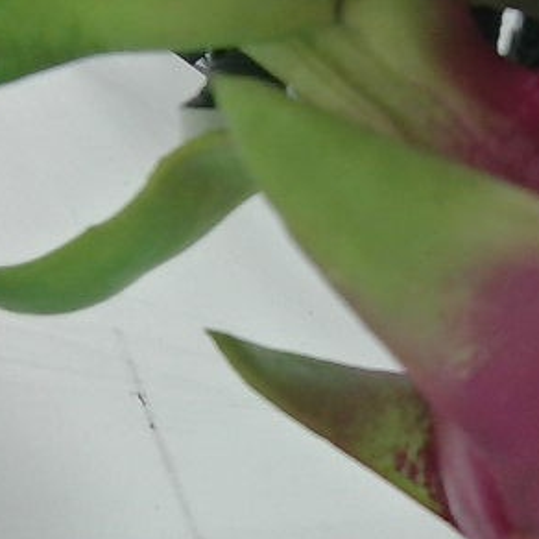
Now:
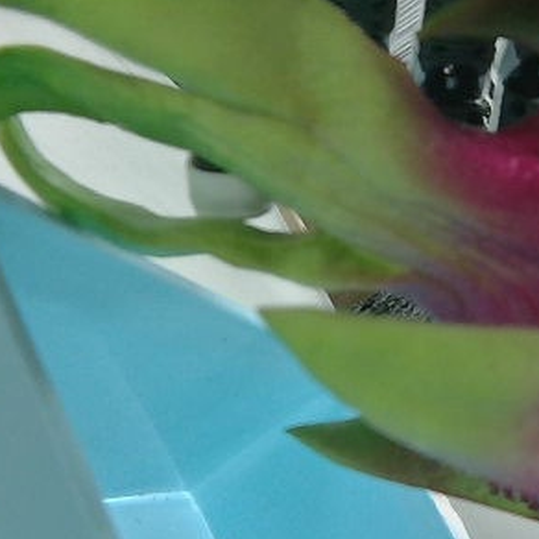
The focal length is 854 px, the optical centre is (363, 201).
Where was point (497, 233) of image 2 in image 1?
moved
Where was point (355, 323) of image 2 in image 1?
moved
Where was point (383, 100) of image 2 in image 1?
moved
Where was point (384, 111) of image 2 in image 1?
moved
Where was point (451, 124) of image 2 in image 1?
moved
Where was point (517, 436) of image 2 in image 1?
moved
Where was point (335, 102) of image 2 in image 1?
moved
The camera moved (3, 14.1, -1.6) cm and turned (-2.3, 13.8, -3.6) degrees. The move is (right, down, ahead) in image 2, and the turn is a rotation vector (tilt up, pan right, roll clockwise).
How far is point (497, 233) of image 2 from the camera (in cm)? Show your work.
Match in image 1: it moved, so can't triangulate
Depth ≈ 10.2 cm
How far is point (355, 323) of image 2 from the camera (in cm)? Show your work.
Match in image 1: it moved, so can't triangulate
Depth ≈ 10.7 cm
